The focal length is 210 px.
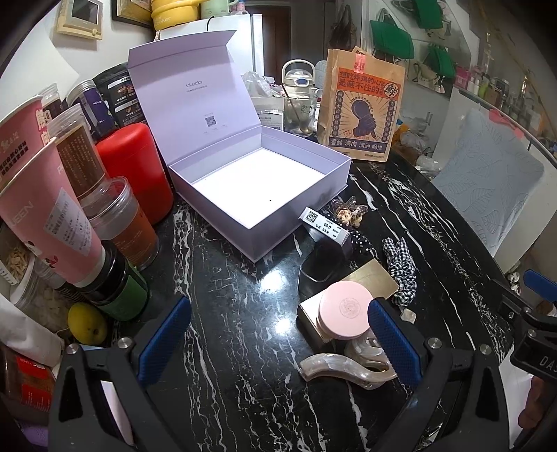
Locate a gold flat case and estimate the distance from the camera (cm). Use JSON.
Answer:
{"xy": [373, 278], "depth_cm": 20.2}

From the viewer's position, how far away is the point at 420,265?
0.252 metres

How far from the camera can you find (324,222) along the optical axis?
0.194 metres

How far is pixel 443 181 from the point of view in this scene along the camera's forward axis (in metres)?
0.695

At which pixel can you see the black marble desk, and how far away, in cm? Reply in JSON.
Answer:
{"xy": [223, 348], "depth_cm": 19.4}

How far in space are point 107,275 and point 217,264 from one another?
0.454ft

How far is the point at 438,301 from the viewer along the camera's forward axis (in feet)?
0.699

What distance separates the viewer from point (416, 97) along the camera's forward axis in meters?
1.565

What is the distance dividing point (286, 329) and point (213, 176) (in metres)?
0.302

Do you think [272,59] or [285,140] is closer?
[285,140]

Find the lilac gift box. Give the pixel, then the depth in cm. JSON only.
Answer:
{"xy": [258, 188], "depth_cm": 35.5}

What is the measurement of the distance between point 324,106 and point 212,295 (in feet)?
1.347

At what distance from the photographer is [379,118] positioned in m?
0.352

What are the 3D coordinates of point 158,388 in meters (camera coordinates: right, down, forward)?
(-0.126, 0.162, 0.156)

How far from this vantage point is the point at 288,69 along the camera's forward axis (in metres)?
0.480

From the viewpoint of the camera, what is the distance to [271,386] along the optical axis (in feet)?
0.553

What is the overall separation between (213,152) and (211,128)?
0.157 feet

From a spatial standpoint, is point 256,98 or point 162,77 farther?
point 256,98

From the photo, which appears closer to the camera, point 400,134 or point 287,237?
point 287,237

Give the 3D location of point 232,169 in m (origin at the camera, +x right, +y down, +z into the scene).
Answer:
(-0.089, -0.130, 0.398)
